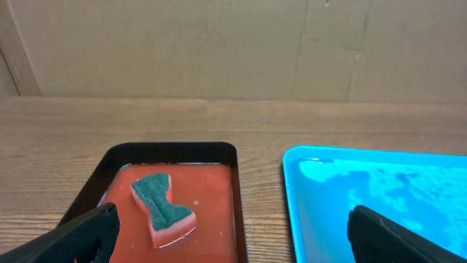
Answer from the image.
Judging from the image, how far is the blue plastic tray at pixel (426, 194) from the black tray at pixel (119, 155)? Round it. Approximately 18 inches.
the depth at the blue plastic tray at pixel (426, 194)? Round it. Roughly 13 inches.
